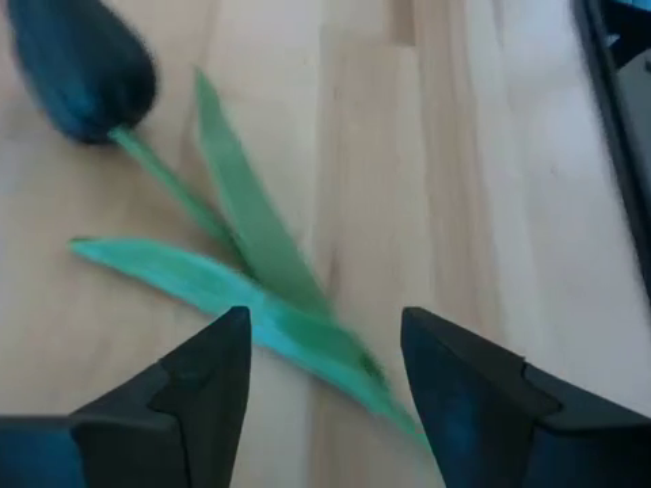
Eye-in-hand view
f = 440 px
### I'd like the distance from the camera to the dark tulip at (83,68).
11.7 centimeters.

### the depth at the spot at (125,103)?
12.4 centimeters.

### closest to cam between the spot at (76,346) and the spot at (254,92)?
The spot at (76,346).

